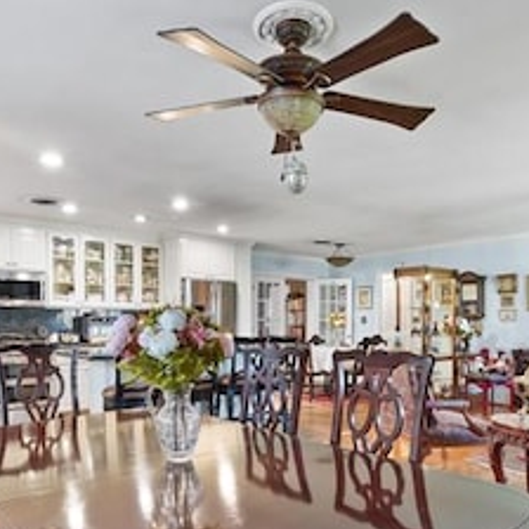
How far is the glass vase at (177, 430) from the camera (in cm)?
166.0
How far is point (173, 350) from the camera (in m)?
1.621
